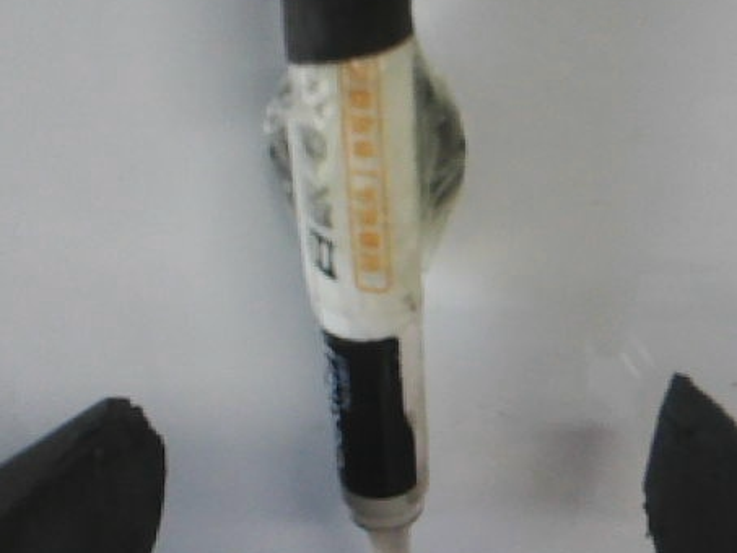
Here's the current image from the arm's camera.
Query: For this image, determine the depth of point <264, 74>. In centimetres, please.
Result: 12.6 centimetres.
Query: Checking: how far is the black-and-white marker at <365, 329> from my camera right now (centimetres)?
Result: 10.9 centimetres.
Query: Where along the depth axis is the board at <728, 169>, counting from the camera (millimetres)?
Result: 127 millimetres.
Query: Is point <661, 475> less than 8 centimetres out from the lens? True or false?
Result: False.
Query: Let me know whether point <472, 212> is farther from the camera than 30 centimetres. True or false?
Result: False.
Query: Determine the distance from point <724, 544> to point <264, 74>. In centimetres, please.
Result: 9.2 centimetres.
